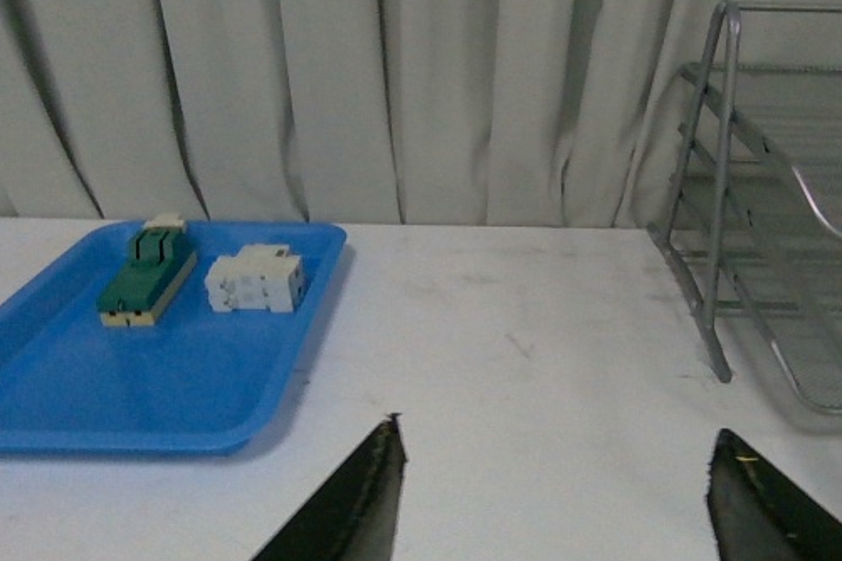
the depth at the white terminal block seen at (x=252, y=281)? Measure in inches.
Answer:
The white terminal block seen at (x=252, y=281) sits about 23.1 inches away.
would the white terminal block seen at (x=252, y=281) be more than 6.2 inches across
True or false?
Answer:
false
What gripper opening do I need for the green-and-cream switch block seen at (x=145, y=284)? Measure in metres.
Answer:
It's about 0.056 metres across.
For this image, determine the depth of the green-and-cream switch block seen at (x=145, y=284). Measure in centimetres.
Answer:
I'd estimate 58.6 centimetres.
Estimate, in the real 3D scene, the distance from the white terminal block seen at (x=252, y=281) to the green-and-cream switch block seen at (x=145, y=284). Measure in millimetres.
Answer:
About 95 millimetres apart.
